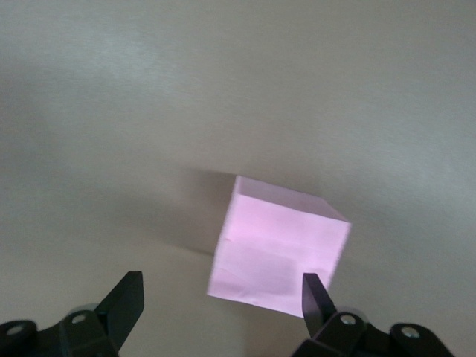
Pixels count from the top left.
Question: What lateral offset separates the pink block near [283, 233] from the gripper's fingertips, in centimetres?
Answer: right by 3.3

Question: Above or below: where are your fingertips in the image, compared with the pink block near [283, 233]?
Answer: below

